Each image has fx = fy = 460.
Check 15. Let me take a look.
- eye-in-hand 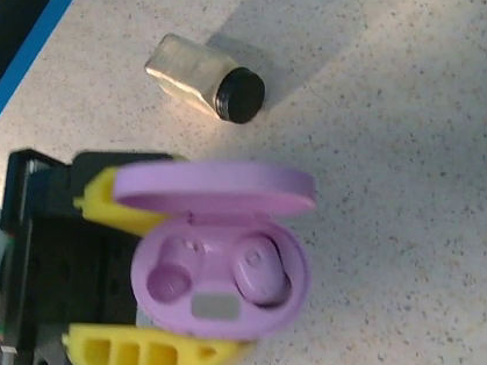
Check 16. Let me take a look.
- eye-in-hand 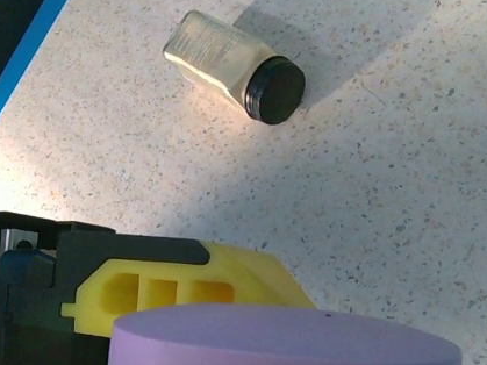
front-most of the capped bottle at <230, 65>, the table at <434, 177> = table
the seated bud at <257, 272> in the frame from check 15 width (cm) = 1.5
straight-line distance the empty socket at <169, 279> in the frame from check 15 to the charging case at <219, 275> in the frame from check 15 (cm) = 1.9
